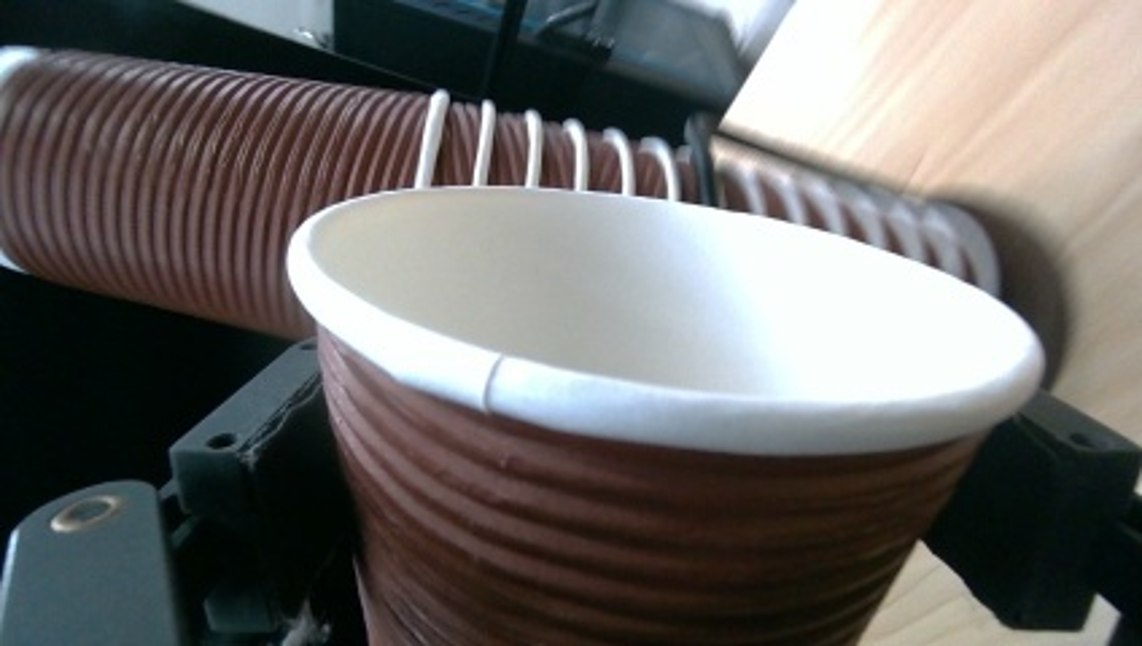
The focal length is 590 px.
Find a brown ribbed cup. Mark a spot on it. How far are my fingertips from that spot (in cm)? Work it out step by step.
Where the fingertips would meet: at (615, 356), depth ≈ 11.2 cm
Brown ribbed cup: at (548, 536), depth ≈ 4.7 cm
Forward = object depth - fingertip depth = 4.7 - 11.2 = -6.5 cm
Right of the fingertips ≈ -1.1 cm
Down from the fingertips ≈ 1.1 cm
Straight-line distance = √(forward² + right² + down²) = √((-6.5)² + (-1.1)² + 1.1²) = 6.7 cm
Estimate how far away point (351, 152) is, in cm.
14.7
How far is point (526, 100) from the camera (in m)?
1.416
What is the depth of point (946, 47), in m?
0.255
